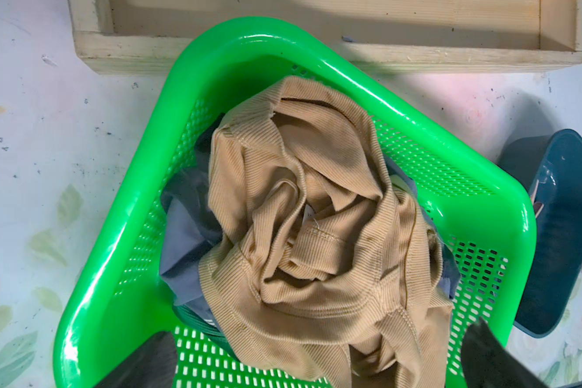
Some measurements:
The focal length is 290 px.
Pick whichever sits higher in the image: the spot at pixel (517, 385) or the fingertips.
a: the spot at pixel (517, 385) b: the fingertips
b

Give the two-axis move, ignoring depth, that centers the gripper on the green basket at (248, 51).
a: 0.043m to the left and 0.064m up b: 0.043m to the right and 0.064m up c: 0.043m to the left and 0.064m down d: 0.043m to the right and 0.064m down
a

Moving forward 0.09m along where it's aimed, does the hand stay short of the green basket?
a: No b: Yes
b

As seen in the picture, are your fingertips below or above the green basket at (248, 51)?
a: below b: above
a

